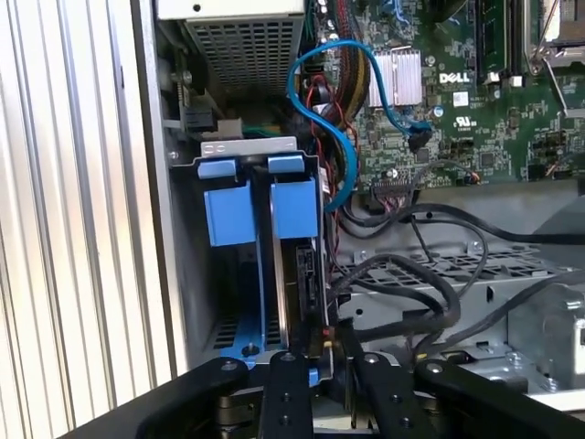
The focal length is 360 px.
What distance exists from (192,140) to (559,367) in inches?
9.06

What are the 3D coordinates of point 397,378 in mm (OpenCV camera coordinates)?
(28, 41, 97)

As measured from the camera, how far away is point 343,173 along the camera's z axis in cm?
24.5

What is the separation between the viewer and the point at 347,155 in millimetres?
203

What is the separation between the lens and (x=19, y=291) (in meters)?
0.313

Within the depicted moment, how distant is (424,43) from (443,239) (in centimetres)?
17.0

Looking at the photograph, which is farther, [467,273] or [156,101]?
[467,273]

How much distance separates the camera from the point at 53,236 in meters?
0.311

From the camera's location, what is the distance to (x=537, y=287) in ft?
0.696

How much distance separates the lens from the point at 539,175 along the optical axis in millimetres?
316

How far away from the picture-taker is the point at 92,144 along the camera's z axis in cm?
30.9

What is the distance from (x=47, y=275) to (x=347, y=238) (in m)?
0.266

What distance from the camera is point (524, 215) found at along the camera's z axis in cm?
33.3

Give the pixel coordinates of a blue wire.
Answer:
[292,84]

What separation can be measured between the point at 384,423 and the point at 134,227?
290 mm

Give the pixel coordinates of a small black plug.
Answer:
[326, 341]

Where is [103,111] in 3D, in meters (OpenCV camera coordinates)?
(-0.161, -0.097, 0.307)

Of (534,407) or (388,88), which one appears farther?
(388,88)

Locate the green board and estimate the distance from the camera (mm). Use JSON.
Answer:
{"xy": [475, 120], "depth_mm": 310}

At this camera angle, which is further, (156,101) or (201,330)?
(201,330)
